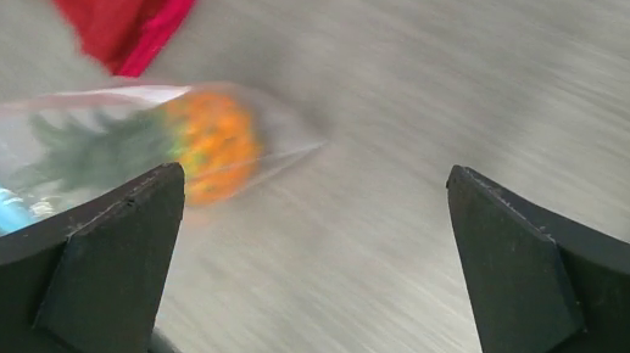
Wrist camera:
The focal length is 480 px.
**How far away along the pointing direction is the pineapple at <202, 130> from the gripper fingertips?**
Approximately 14.6 centimetres

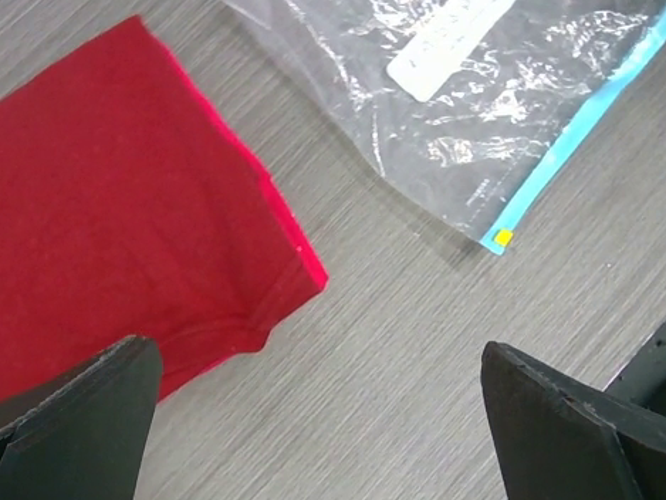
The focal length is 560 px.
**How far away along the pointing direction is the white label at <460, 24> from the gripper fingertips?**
Approximately 33.3 centimetres

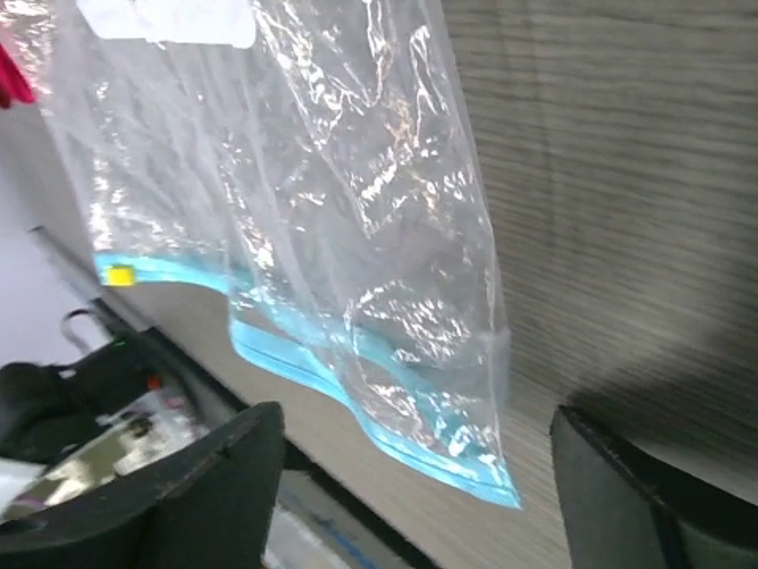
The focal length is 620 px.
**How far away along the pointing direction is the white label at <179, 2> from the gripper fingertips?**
Approximately 9.3 centimetres

